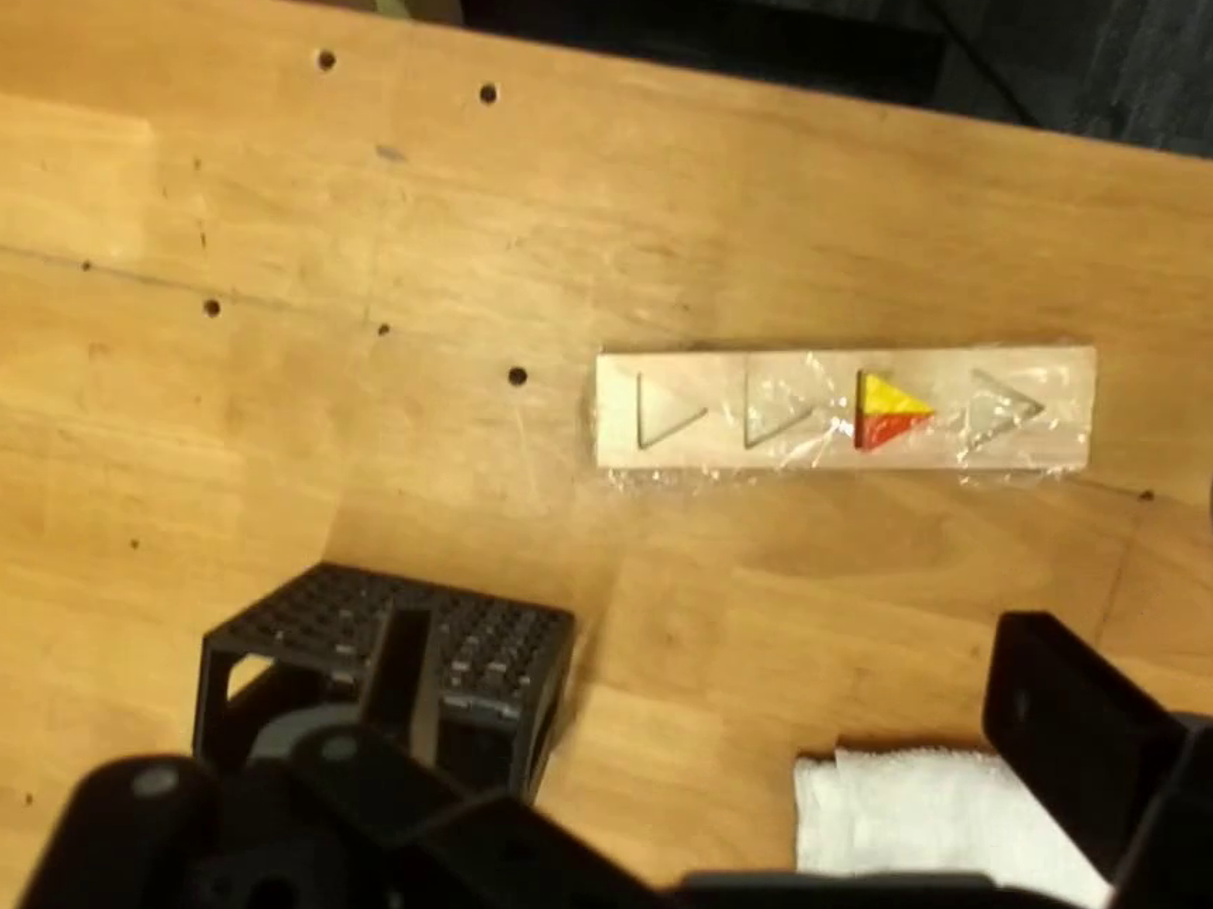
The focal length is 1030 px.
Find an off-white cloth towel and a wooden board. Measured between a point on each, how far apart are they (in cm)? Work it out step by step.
Off-white cloth towel: at (927, 809), depth ≈ 48.7 cm
Wooden board: at (695, 410), depth ≈ 47.6 cm
Gap across the image ≈ 21.8 cm
Depth gap = 48.7 − 47.6 = 1.1 cm
Total distance = √(gap across the image² + depth gap²) = √(21.8² + 1.1²) = 21.8 cm
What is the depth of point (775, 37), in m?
1.13
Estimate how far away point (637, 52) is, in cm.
116.1
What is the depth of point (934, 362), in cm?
45.4
